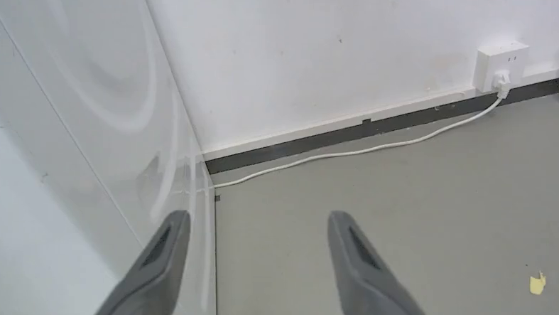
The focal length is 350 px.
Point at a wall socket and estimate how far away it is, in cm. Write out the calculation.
Pixel: (501, 57)
Edges: (477, 63), (524, 70)
Span in pixels = sqrt((524 - 477)^2 + (70 - 63)^2) = 48 px
Real span ≈ 10.7 cm
Distance from the camera = focal length * real span / span in pixels = 350 * 10.7 / 48 = 78.0 cm
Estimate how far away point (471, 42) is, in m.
0.726
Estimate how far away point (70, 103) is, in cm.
26.9
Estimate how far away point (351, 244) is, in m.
0.097
